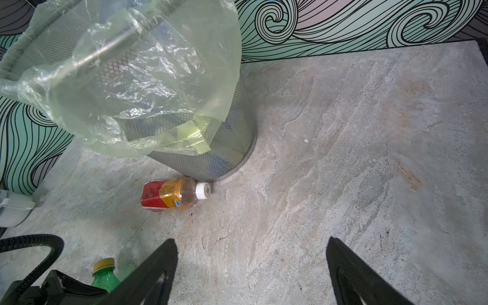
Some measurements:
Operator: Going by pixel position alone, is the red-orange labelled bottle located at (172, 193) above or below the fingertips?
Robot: In the shot, the red-orange labelled bottle located at (172, 193) is above the fingertips.
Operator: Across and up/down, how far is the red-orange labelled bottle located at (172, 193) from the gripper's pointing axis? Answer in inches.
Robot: Move the gripper 5.7 inches left and 4.9 inches down.
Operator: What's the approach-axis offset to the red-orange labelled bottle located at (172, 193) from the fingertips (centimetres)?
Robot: 19.3 centimetres along the approach axis.
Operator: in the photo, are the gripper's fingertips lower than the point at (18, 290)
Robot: No.
